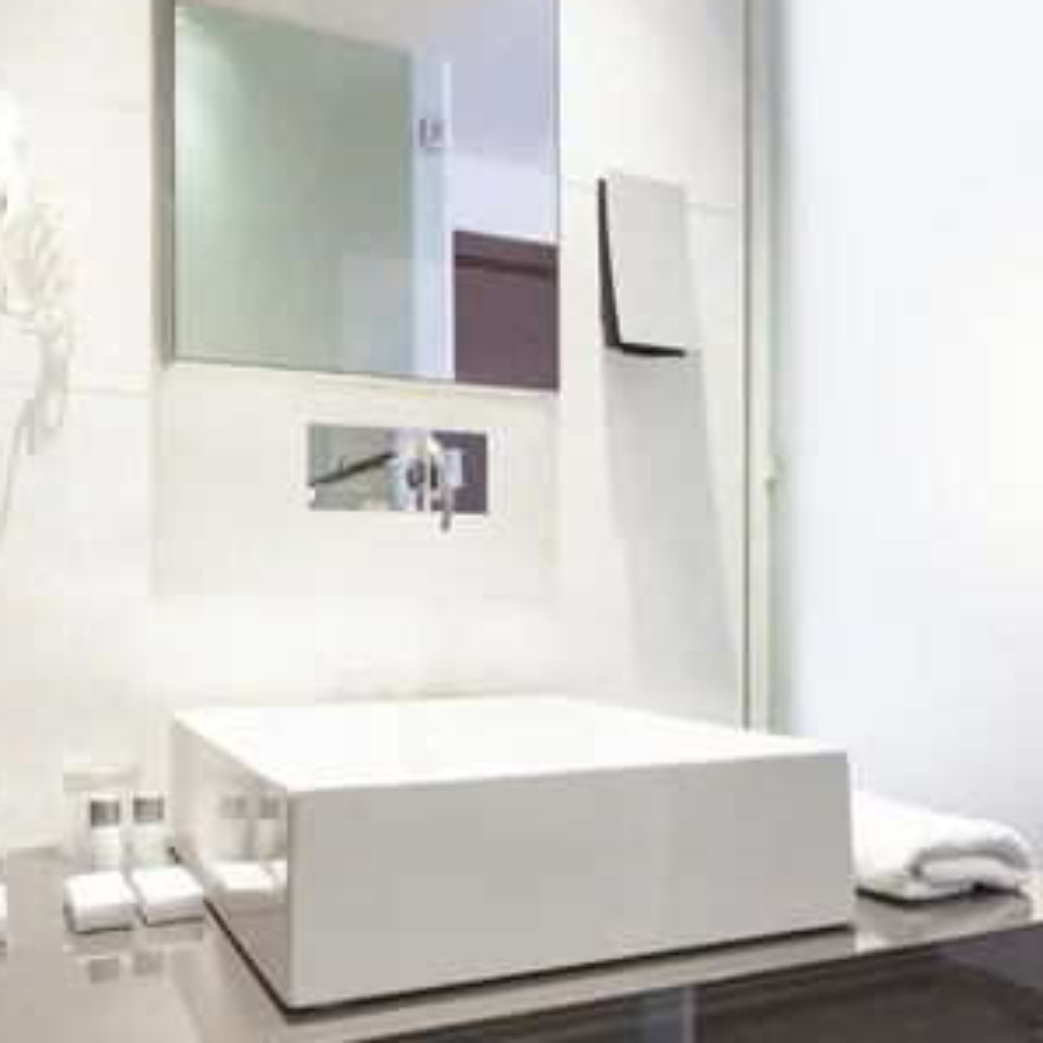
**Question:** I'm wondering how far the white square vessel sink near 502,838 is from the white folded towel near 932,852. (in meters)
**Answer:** Around 0.433 meters

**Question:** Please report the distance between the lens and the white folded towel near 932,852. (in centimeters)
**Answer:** Around 113.0 centimeters

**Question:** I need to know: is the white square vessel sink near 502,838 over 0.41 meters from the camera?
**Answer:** Yes

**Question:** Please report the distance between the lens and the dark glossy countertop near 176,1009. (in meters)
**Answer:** Around 0.889 meters

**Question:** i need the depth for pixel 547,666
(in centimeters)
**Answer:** Around 156.7 centimeters

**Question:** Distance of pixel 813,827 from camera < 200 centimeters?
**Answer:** Yes

